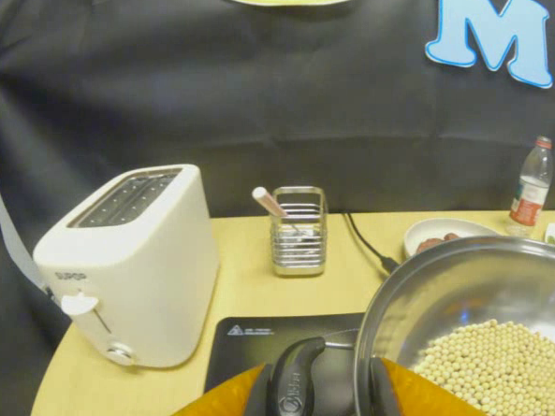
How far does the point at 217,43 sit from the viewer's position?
0.433 m

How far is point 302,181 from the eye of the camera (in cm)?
56.2

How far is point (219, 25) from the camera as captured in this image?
1.369 feet

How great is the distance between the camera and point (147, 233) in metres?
0.237

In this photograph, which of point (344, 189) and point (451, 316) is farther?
point (344, 189)

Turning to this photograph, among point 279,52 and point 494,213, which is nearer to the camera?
point 279,52

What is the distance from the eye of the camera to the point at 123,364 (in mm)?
246

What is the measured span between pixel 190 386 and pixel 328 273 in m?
0.264

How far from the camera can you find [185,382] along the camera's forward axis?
9.99 inches

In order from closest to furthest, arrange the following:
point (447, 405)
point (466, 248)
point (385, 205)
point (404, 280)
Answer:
1. point (447, 405)
2. point (404, 280)
3. point (466, 248)
4. point (385, 205)

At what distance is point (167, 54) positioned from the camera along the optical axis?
0.434 metres

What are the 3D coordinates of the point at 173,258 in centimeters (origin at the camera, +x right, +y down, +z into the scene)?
(-10.6, 5.5, 28.5)

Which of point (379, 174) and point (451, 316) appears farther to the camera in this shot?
point (379, 174)

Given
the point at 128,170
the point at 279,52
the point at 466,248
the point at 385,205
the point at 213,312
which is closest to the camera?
the point at 466,248

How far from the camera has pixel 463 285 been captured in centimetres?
19.2

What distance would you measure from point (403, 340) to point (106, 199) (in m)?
0.339

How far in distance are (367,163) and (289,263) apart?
0.898 ft

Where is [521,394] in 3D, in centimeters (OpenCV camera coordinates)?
(16.6, 14.4, 11.3)

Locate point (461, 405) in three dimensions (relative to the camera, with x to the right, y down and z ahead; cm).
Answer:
(6.4, 7.9, 6.8)

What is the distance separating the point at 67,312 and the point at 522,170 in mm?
732

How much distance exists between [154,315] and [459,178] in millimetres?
619

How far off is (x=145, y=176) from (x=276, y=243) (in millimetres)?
212

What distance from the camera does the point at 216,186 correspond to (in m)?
0.563
